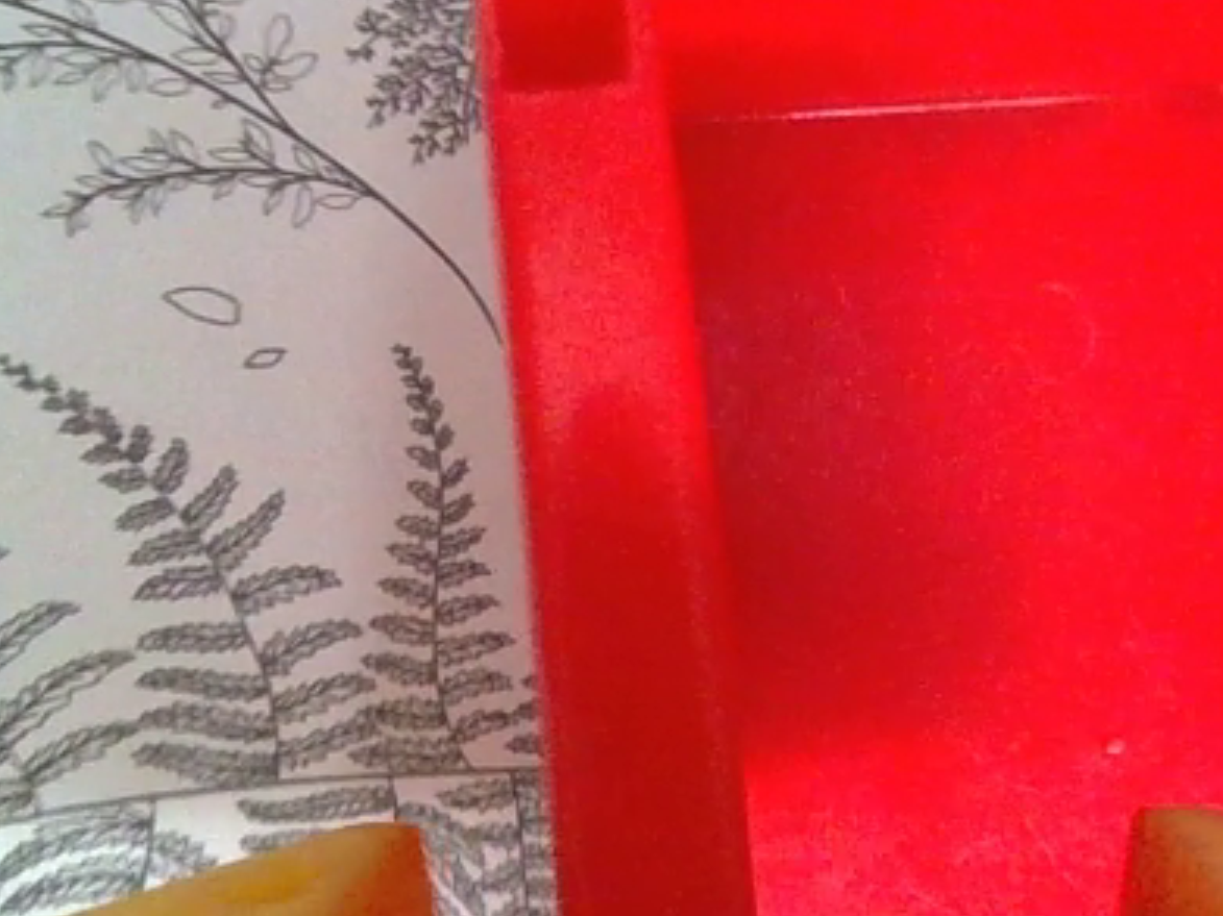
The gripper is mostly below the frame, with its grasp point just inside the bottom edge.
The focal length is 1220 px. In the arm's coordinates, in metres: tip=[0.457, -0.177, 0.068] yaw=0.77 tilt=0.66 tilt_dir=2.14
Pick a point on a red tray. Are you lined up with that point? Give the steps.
Red tray: at (1124, 145)
Spot straight below the gripper: (719, 813)
Gap right in the picture ≈ 0.050 m
Gap up in the picture ≈ 0.078 m
Picture right, in the arm's axes = (cos(yaw), sin(yaw)) = (cos(0.77), sin(0.77)) = (0.718, 0.696)
Picture up, in the arm's axes = (-sin(yaw), cos(yaw)) = (-0.696, 0.718)
Move = gap right × picture right + gap up × picture up = 0.050 × (0.718, 0.696) + 0.078 × (-0.696, 0.718) = (-0.018, 0.091) m
Target = tip + move = (0.457, -0.177) + (-0.018, 0.091) = (0.439, -0.086) m
Distance to move = √((-0.018)² + 0.091²) = 0.093 m
Lined up (within 0.02 m)? 0.093 ≥ 0.02, so no
